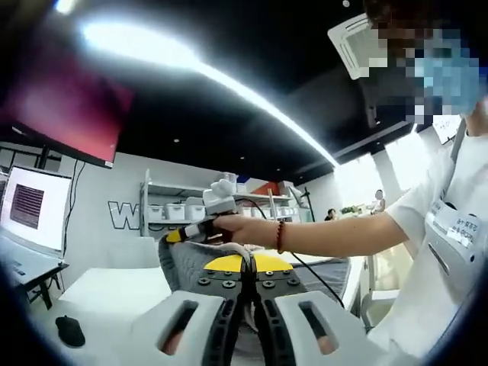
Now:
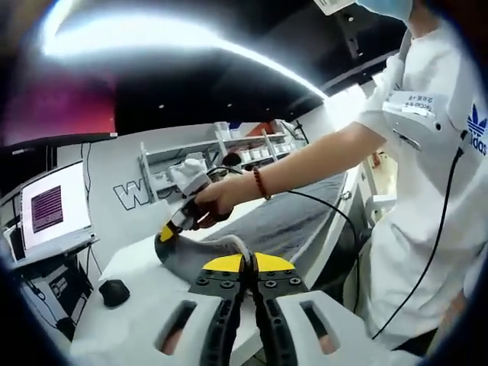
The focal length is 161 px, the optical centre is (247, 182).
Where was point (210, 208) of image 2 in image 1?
moved
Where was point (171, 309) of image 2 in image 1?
on the gripper
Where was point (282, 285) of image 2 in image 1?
on the gripper
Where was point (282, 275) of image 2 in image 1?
on the gripper
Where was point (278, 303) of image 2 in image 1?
on the gripper
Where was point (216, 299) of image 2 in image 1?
on the gripper
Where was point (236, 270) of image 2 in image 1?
on the gripper
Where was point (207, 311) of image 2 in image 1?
on the gripper
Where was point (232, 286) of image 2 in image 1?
on the gripper
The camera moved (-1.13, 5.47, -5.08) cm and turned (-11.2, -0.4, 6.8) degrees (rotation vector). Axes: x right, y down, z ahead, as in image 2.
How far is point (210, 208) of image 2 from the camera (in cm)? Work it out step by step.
Same point in image 1: it moved, so can't triangulate
Depth ≈ 33.3 cm
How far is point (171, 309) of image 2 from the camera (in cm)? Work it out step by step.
Same point in image 1: it moves with the camera, so can't triangulate
Depth ≈ 4.5 cm
